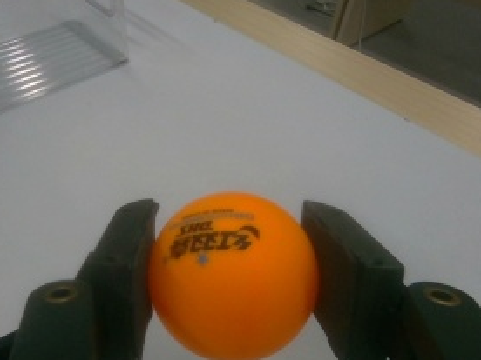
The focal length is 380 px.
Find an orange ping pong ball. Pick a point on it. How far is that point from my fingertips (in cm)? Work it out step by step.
Where the fingertips would meet: at (222, 225), depth ≈ 11.2 cm
Orange ping pong ball: at (232, 275), depth ≈ 7.0 cm
Ahead = object depth - fingertip depth = 7.0 - 11.2 = -4.2 cm
Right of the fingertips ≈ -0.1 cm
Down from the fingertips ≈ 0.7 cm
Straight-line distance = √(ahead² + right² + down²) = √((-4.2)² + (-0.1)² + 0.7²) = 4.3 cm
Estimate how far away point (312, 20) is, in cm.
188.4
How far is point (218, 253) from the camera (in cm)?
7.1
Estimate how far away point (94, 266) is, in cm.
7.1
